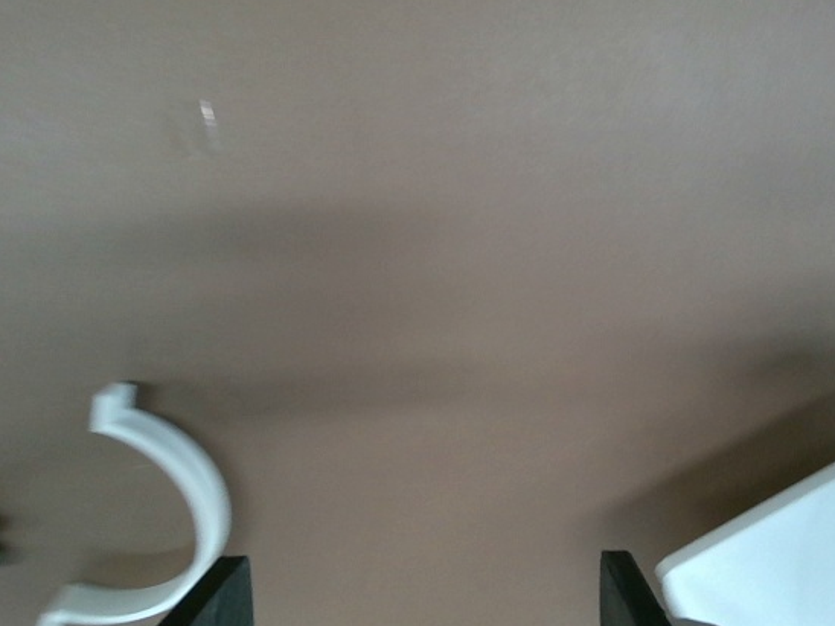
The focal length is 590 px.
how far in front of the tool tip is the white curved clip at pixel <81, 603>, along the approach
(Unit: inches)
9.5 inches
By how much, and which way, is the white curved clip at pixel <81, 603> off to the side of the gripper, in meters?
Left by 0.266 meters
